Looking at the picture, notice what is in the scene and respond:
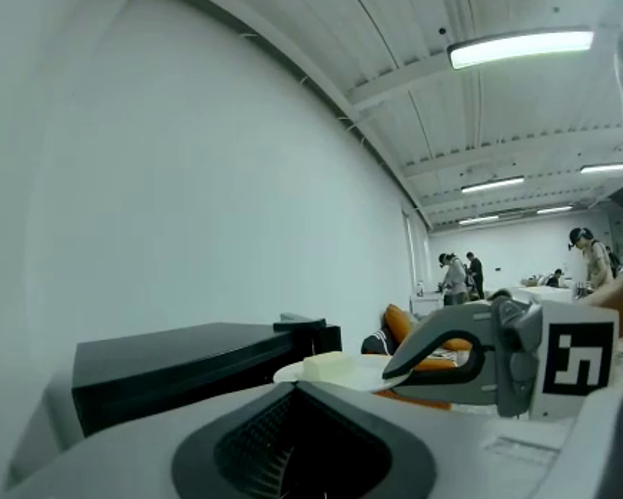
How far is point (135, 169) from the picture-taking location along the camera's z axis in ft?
1.938

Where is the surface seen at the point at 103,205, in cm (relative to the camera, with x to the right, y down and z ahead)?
(-62.0, -15.7, 48.8)

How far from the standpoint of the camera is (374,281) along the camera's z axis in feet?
6.938

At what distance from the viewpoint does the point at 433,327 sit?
179 millimetres

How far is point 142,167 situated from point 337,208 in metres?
1.389

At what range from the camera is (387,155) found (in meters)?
3.127

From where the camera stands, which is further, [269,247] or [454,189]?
[454,189]

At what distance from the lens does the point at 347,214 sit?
190.4 cm

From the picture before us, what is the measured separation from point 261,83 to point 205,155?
88.4 centimetres

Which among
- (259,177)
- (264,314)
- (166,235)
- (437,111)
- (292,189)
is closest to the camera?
(166,235)

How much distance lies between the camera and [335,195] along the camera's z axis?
1.795 meters

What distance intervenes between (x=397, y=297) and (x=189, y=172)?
2.697m

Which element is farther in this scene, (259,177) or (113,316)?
(259,177)

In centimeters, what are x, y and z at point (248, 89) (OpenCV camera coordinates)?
(-36.5, -101.9, 119.2)

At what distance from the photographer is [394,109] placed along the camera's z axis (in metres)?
2.479

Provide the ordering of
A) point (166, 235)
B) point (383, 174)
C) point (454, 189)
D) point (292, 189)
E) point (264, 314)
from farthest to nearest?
point (454, 189) > point (383, 174) > point (292, 189) > point (264, 314) > point (166, 235)

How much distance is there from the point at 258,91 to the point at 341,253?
1.280 meters

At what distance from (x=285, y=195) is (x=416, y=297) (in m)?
2.987

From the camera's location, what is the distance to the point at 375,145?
2.870 metres

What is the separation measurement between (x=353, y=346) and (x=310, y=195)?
3.764ft

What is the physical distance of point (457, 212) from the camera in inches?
230.96

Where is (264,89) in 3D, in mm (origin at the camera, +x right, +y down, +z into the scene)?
(-296, -1119, 1332)

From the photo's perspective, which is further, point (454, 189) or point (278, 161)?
point (454, 189)
